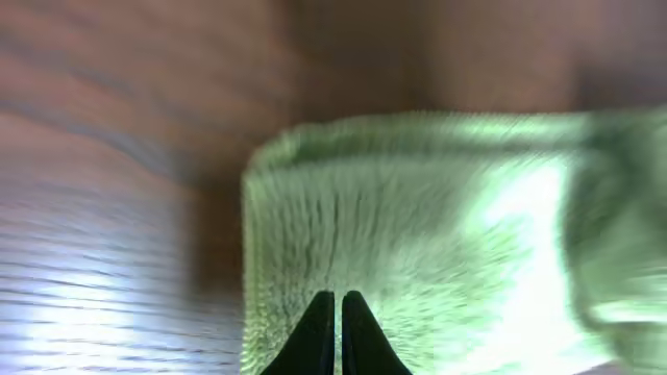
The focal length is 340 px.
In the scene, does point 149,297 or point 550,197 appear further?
point 550,197

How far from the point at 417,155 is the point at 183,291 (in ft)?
0.30

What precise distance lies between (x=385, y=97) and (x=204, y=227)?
0.08 m

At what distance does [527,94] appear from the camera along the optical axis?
6.11 inches

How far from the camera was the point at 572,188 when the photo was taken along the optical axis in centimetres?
14.9

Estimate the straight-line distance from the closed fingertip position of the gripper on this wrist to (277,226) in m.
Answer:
0.03

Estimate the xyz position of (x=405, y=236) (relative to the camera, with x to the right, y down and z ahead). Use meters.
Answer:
(0.024, 0.017, 0.119)

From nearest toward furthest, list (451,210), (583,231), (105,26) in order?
(105,26) → (451,210) → (583,231)

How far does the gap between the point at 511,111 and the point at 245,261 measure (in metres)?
0.13

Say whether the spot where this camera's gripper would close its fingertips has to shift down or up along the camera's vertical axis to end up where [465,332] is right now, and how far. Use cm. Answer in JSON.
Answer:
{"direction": "down", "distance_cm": 2.4}

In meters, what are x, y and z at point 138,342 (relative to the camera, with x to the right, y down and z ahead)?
(-0.064, 0.050, 0.108)

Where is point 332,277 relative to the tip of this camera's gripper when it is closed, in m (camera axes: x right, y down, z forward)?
(0.000, -0.005, 0.015)

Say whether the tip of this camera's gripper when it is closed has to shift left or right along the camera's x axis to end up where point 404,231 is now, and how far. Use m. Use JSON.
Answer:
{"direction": "right", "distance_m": 0.025}

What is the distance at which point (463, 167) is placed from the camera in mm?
129

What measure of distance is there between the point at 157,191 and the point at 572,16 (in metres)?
0.20

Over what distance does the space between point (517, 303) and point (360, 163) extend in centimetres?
9.2

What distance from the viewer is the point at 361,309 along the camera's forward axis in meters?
0.08

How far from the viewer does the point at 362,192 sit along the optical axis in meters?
0.11

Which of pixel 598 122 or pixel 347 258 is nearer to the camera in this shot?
pixel 347 258

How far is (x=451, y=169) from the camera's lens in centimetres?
12.7

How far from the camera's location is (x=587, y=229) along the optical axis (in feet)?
0.49

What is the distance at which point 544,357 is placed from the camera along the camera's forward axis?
15.2 centimetres

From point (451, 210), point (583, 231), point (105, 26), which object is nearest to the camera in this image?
point (105, 26)

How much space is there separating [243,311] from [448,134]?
0.323 ft

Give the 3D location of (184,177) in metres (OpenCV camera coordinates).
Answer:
(-0.049, -0.004, 0.110)

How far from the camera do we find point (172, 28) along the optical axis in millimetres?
107
